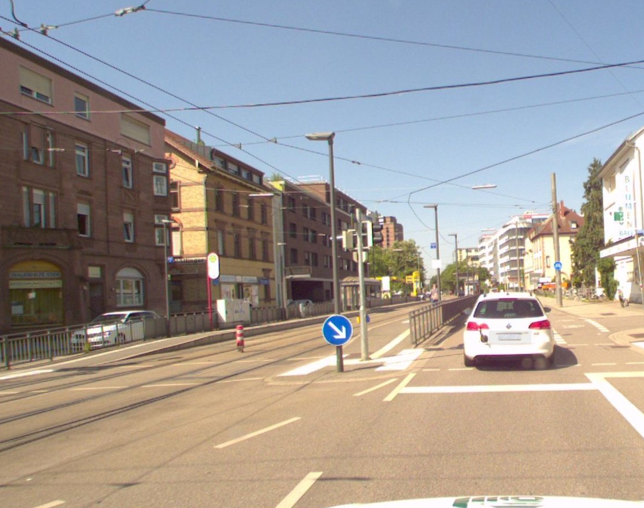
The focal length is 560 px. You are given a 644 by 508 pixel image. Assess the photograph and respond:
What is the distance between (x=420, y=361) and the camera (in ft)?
38.2

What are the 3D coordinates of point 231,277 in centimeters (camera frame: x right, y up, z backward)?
(-693, -214, -5312)

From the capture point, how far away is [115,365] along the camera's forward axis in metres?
17.8

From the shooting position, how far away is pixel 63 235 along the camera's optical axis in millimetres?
33244

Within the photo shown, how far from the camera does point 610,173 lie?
123 ft

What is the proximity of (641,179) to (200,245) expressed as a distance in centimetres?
3459

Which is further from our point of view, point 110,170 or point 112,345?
point 110,170

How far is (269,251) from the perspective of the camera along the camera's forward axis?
61.6m

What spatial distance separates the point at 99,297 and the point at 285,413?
106 ft

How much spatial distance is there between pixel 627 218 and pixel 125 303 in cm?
3195

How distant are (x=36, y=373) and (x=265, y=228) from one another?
44129 millimetres

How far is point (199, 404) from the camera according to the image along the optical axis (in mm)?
9345

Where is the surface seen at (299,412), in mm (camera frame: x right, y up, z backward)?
(-216, -2101, -7793)

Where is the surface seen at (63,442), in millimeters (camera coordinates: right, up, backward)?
(-2822, -2206, -7624)

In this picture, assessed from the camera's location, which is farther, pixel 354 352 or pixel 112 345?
pixel 112 345

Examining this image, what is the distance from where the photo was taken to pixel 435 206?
22.1 meters

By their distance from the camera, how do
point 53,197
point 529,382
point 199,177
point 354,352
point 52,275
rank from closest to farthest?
point 529,382 < point 354,352 < point 52,275 < point 53,197 < point 199,177

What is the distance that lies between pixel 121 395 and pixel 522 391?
7478 millimetres

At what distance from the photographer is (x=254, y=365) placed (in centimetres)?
1483

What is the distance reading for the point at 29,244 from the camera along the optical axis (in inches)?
1277

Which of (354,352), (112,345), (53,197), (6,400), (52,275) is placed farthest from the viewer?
(53,197)

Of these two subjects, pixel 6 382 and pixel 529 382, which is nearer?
pixel 529 382

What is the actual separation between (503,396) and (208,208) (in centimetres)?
4468
